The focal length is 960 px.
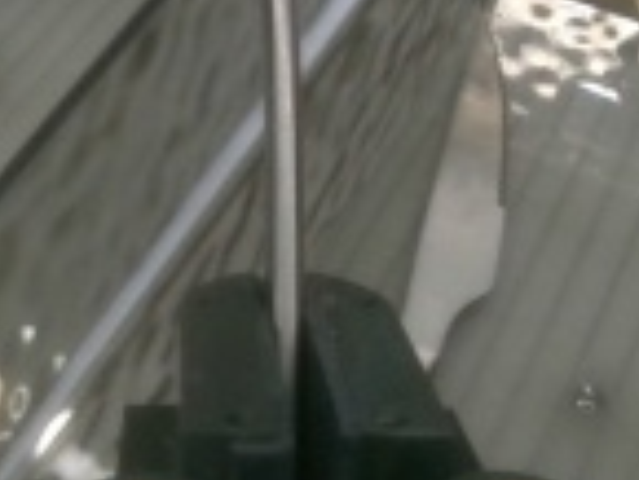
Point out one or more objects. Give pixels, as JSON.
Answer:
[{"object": "thin metal utensil handle", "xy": [284, 55]}]

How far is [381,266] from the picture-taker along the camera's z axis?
0.833 ft

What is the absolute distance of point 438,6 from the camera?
0.26 metres

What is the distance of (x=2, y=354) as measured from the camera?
7.65 inches

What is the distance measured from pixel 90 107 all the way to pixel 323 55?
0.05m

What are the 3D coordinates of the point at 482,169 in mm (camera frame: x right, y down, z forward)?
(44, -19, 273)

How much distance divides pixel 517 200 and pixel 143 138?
10.7cm

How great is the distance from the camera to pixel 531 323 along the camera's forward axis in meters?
0.25

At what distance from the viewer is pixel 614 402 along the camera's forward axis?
238mm

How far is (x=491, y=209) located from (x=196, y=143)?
81mm

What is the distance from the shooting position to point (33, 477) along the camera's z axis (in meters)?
0.14

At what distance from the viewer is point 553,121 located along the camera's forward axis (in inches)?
11.26

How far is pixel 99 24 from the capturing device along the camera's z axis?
0.30 m

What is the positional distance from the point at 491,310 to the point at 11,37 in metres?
0.17

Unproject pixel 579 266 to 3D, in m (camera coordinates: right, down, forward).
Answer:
(0.066, 0.007, 0.259)
